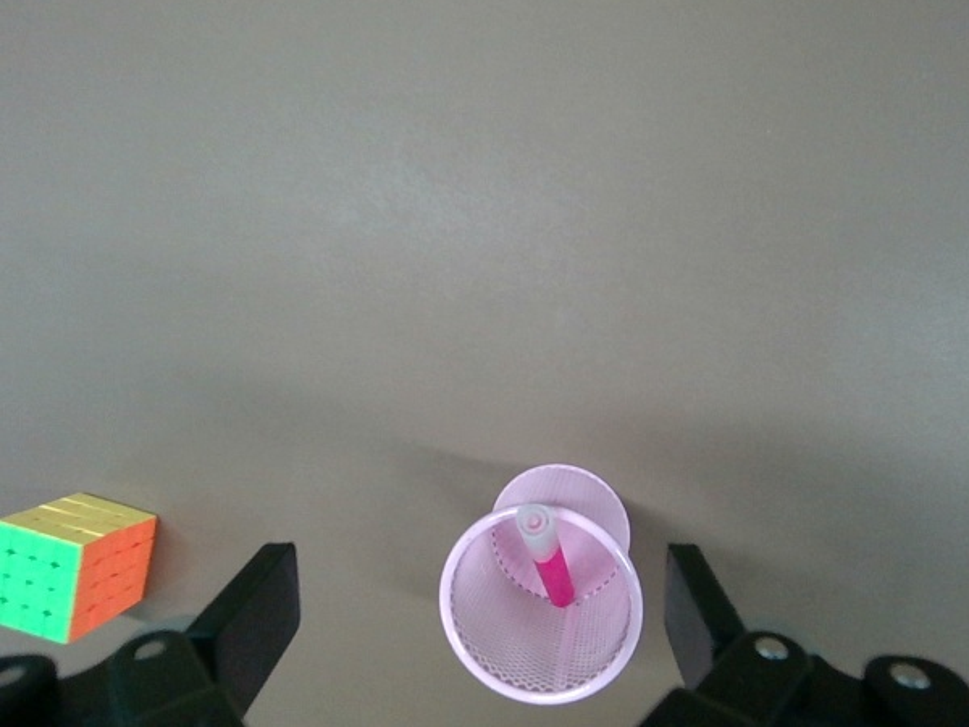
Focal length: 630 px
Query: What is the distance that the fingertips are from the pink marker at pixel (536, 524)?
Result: Close to 9.9 centimeters.
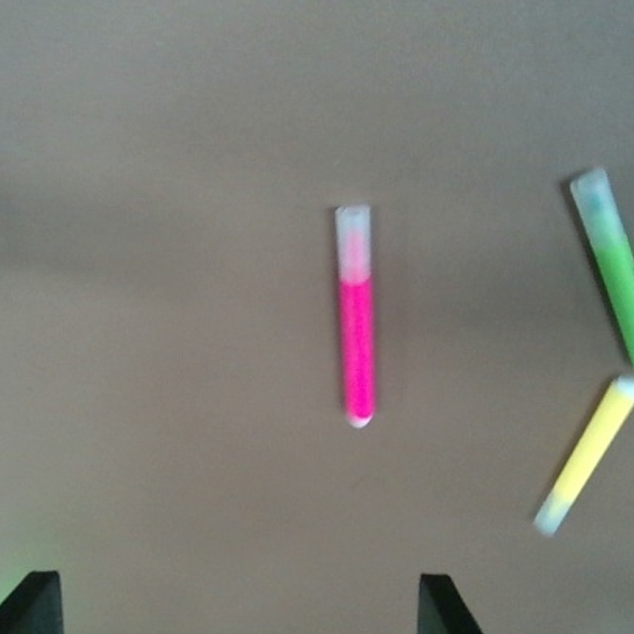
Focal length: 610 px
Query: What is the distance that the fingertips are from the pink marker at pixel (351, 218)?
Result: Close to 18.9 centimeters.
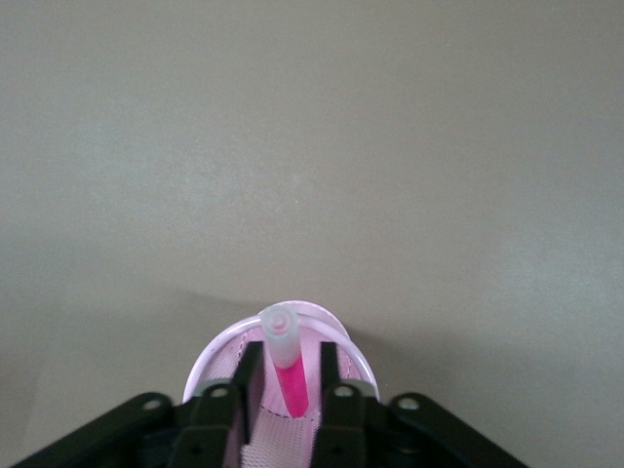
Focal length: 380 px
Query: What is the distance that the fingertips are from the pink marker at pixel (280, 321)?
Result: Close to 3.5 centimeters.
